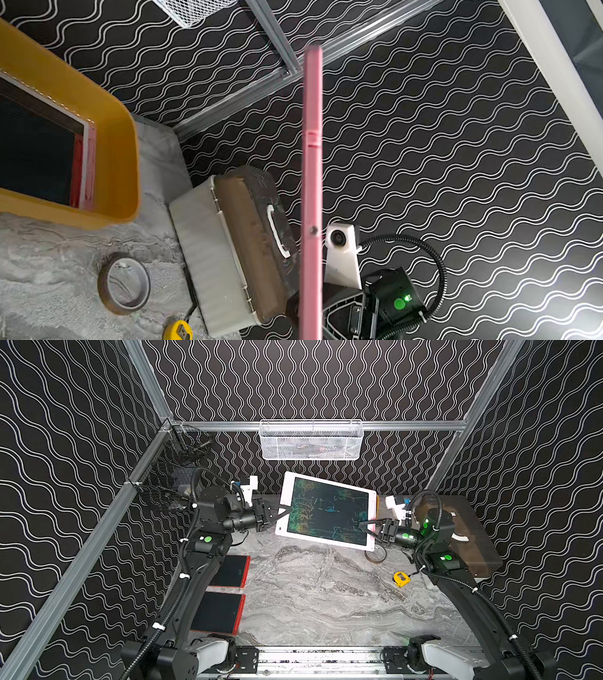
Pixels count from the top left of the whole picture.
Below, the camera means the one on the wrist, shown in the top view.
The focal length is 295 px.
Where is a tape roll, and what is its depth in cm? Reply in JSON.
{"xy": [124, 286], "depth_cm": 48.1}
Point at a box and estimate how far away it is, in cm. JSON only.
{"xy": [117, 165], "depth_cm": 52.4}
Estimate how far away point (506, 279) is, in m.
0.669
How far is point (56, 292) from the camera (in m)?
0.392
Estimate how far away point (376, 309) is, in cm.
36.4
